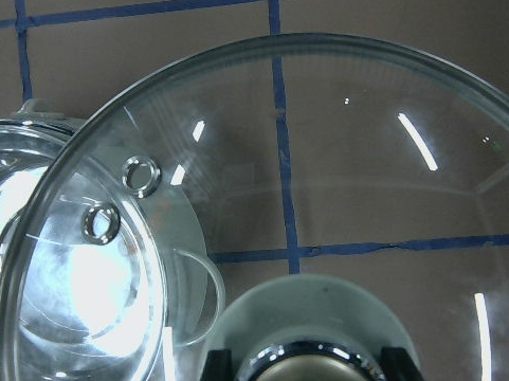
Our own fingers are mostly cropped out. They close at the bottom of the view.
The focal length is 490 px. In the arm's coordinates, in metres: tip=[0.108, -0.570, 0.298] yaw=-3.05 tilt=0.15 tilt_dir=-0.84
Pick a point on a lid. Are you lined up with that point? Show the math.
Lid: at (357, 161)
Going straight down, the gripper lands at: (305, 376)
Gap right in the image ≈ 0.044 m
Gap up in the image ≈ 0.091 m
Image right, in the arm's axes = (cos(yaw), sin(yaw)) = (cos(-3.05), sin(-3.05)) = (-0.996, -0.091)
Image up, in the arm's axes = (-sin(yaw), cos(yaw)) = (0.091, -0.996)
Move = gap right · image right + gap up · image up = 0.044 · (-0.996, -0.091) + 0.091 · (0.091, -0.996) = (-0.036, -0.095) m
Target = tip + move = (0.108, -0.570) + (-0.036, -0.095) = (0.072, -0.665) m
Distance to move = √((-0.036)² + (-0.095)²) = 0.102 m
Lined up (within 0.02 m)? 0.102 ≥ 0.02, so no
